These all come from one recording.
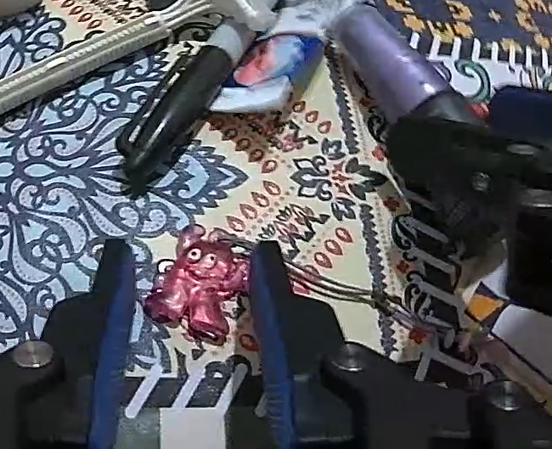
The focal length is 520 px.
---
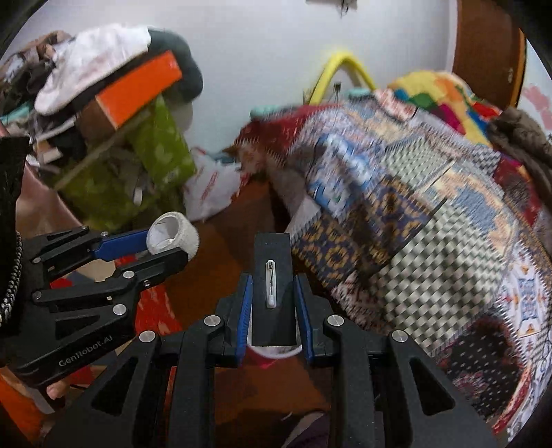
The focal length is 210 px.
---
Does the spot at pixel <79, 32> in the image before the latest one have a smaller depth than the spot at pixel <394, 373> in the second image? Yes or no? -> no
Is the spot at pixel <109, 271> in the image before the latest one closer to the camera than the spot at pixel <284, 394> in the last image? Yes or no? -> yes
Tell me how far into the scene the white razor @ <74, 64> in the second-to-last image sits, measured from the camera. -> 142 mm
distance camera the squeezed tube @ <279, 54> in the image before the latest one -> 157 mm
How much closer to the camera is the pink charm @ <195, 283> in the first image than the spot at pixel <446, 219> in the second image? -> 144 mm
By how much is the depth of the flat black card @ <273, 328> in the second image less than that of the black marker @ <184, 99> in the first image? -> 33 mm
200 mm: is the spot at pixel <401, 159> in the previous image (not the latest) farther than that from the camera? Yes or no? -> no
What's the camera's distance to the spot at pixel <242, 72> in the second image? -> 853 mm
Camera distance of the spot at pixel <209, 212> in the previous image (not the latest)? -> 140 mm
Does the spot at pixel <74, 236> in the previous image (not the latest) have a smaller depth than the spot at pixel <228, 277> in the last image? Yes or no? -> yes
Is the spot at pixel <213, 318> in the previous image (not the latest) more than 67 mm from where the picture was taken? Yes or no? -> yes
